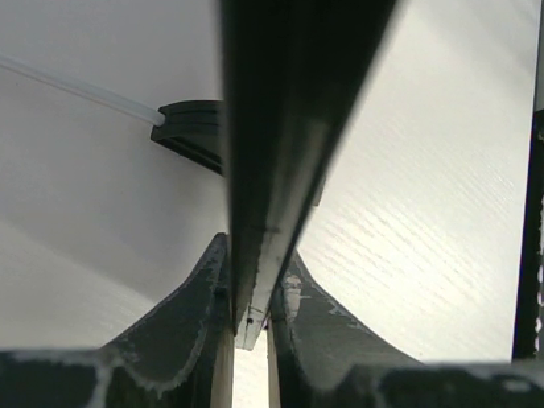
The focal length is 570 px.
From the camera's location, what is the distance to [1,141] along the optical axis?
0.17m

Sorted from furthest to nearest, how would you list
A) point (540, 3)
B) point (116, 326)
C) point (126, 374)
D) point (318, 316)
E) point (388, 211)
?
1. point (540, 3)
2. point (388, 211)
3. point (116, 326)
4. point (318, 316)
5. point (126, 374)

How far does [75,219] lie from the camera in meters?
0.18

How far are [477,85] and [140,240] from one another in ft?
0.86

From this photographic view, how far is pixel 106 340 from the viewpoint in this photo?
0.18 meters

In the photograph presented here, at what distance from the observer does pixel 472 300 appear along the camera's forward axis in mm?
314

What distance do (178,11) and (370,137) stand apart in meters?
0.12

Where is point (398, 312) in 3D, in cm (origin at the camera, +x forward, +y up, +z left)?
(27.3, -5.0, -5.9)

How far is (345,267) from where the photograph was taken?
10.08 inches

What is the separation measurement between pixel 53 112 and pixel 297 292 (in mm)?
123

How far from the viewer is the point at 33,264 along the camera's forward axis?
0.17 m

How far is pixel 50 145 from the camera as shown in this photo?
18.0 cm

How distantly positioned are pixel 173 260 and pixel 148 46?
0.08m

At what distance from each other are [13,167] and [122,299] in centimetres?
5.4

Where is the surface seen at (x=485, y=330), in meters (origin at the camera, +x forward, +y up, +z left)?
(0.316, -0.068, -0.115)

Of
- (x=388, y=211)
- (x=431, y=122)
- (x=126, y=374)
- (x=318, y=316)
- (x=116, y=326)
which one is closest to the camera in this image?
(x=126, y=374)

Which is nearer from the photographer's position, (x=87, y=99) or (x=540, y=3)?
(x=87, y=99)

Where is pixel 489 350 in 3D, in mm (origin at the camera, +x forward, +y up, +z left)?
(315, -78, -116)

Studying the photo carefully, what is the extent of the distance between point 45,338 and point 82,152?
0.195 feet

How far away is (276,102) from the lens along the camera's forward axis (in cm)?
4.5

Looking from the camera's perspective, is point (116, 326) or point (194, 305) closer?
point (194, 305)

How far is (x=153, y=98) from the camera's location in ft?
0.68
